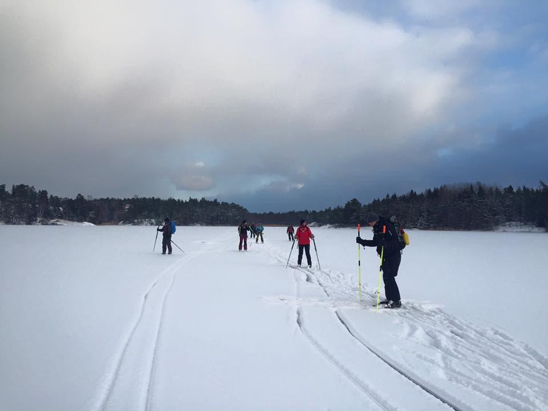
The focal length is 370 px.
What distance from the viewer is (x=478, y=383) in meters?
4.04

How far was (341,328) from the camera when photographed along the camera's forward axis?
19.6 feet

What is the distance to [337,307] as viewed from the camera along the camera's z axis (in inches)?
296

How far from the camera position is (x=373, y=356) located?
473cm

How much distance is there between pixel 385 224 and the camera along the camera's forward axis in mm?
7773

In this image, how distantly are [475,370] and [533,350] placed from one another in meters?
1.41

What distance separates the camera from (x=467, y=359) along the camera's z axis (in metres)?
4.80

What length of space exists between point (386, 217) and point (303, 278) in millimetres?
4272

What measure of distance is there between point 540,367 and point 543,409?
1.32 metres

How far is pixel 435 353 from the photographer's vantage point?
4.98m

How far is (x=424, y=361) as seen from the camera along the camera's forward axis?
4660 millimetres

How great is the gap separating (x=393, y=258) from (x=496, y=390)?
3.87 m

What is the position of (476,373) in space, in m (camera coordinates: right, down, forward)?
(2.38, 1.97, 4.32)

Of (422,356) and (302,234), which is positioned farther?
(302,234)

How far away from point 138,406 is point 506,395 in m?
3.65

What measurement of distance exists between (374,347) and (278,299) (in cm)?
341

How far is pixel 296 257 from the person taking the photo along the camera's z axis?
18.4 meters

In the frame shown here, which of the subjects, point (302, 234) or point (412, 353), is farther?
point (302, 234)

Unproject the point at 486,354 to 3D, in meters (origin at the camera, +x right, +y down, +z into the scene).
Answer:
(2.89, 2.03, 4.99)

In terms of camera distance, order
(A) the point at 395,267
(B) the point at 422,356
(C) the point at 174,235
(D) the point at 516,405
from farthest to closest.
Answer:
1. (C) the point at 174,235
2. (A) the point at 395,267
3. (B) the point at 422,356
4. (D) the point at 516,405

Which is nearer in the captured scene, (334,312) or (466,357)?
(466,357)

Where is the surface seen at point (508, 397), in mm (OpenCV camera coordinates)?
(2368, 1935, 3717)

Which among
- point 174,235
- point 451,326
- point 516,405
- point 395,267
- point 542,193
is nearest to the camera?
point 516,405
